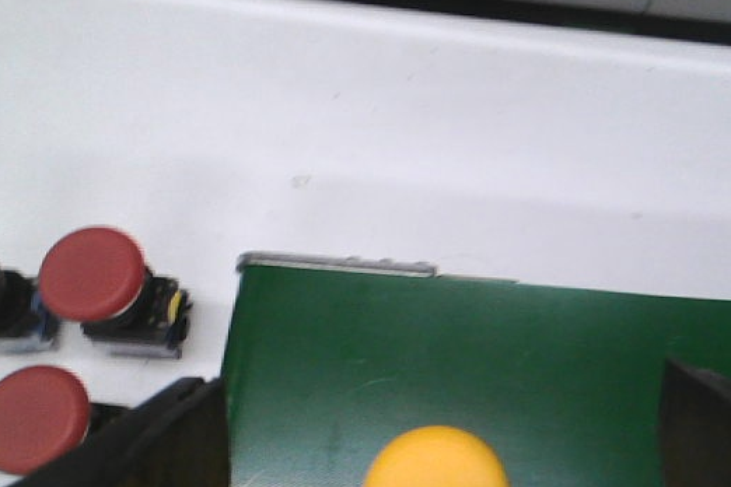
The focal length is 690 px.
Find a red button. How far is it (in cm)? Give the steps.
Pixel: (94, 269)
Opposite edges: (92, 228), (92, 321)
Apparent size = 321 - 228 = 93 px
Actual size: about 3.6 cm
Depth = focal length * actual size / apparent size = 690 * 3.6 / 93 = 26.7 cm
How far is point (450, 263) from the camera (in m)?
0.34
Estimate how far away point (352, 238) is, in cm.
34.8
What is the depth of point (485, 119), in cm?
38.2
